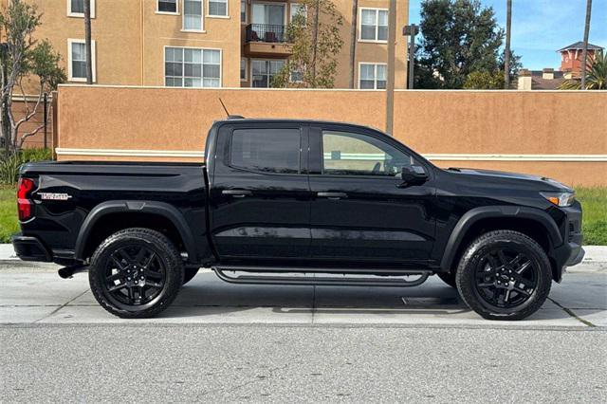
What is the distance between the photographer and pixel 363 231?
21.5 feet

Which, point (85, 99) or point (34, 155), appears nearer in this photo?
point (85, 99)

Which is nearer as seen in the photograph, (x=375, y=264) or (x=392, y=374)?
(x=392, y=374)

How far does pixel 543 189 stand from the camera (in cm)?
662

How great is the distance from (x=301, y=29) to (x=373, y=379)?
30.5 metres

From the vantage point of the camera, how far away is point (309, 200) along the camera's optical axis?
6.51 meters

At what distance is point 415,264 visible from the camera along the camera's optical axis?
21.9 ft

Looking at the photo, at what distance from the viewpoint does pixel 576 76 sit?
57.4 metres

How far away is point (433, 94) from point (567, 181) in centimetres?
513

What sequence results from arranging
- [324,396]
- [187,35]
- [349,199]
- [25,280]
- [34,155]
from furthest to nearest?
1. [187,35]
2. [34,155]
3. [25,280]
4. [349,199]
5. [324,396]

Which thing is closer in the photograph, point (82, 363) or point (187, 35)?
point (82, 363)

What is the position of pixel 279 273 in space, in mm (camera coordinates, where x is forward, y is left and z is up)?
(6918, 255, -755)

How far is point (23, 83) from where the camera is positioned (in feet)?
109

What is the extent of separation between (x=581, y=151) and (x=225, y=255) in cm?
1719

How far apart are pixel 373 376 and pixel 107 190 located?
10.6ft

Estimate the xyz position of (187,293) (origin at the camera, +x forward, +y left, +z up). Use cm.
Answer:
(801, 142, -112)

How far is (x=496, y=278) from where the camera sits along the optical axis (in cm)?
659

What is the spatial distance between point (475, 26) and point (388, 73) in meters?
39.3

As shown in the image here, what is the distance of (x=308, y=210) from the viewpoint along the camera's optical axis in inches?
257

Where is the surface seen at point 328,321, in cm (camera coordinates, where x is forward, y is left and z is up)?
(670, -26, -121)

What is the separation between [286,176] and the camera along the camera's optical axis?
21.6 ft

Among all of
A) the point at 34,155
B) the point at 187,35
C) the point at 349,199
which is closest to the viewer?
the point at 349,199

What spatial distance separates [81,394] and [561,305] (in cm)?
540
